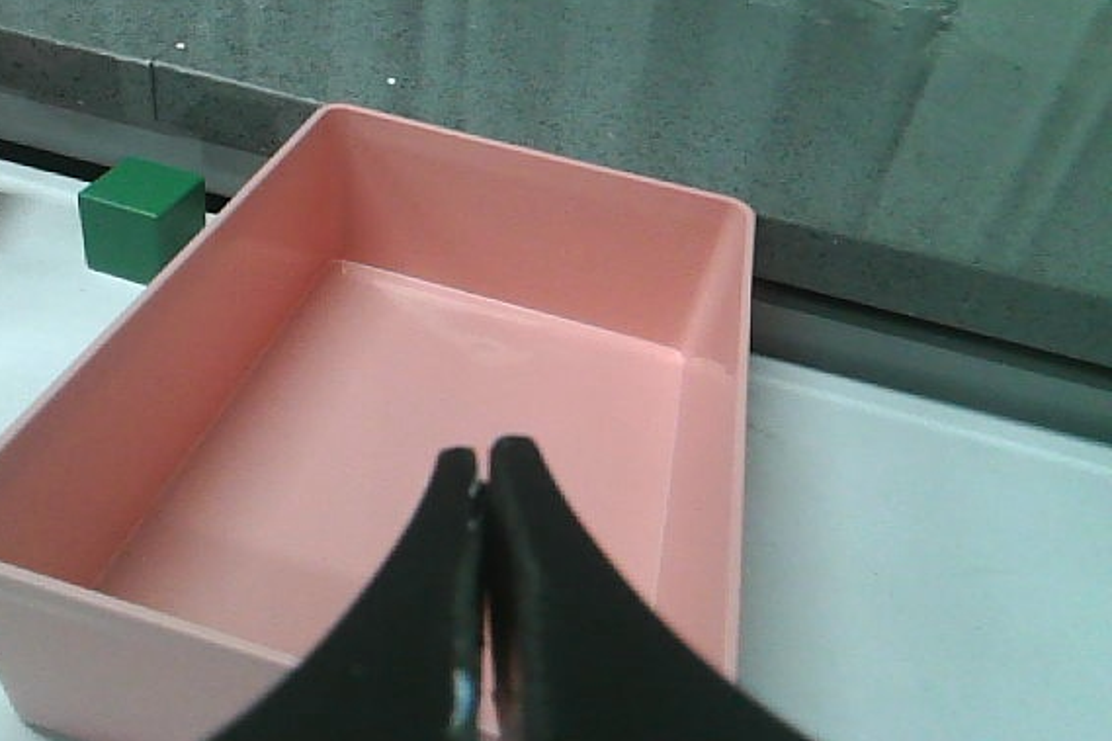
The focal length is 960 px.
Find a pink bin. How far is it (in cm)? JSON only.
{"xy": [411, 290], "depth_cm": 56.5}
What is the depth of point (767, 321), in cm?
55.8
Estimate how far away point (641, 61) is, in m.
0.671
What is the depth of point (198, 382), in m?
0.433
